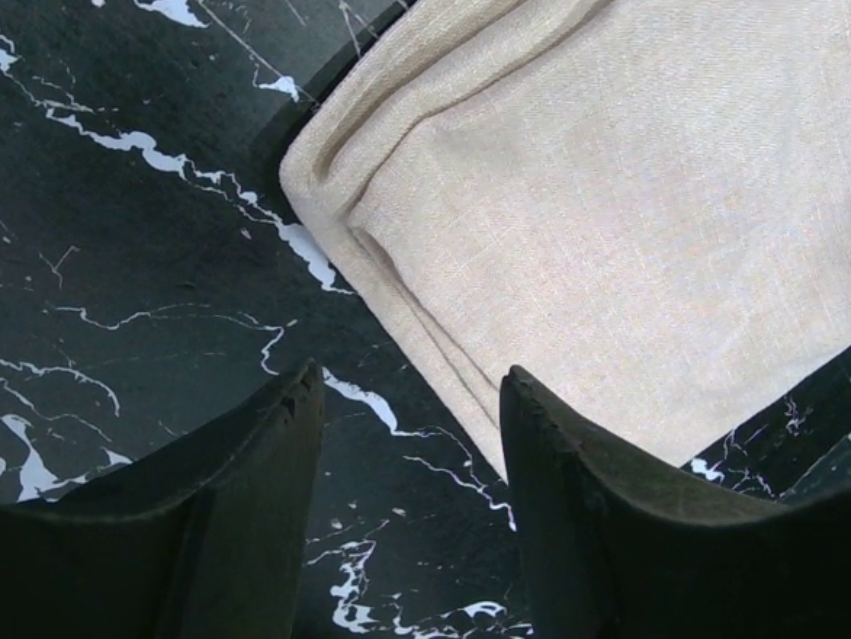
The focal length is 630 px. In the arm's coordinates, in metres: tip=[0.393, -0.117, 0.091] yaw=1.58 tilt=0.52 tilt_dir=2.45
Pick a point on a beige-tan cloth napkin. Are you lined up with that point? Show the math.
Beige-tan cloth napkin: pixel (632, 177)
Spot straight below the gripper: (336, 257)
Gap right in the picture ≈ 0.112 m
Gap up in the picture ≈ 0.016 m
Picture right, in the arm's axes = (cos(yaw), sin(yaw)) = (cos(1.58), sin(1.58)) = (-0.009, 1.000)
Picture up, in the arm's axes = (-sin(yaw), cos(yaw)) = (-1.000, -0.009)
Move = gap right × picture right + gap up × picture up = 0.112 × (-0.009, 1.000) + 0.016 × (-1.000, -0.009) = (-0.017, 0.112) m
Target = tip + move = (0.393, -0.117) + (-0.017, 0.112) = (0.376, -0.005) m
Distance to move = √((-0.017)² + 0.112²) = 0.113 m
Lined up (within 0.02 m)? 0.113 ≥ 0.02, so no
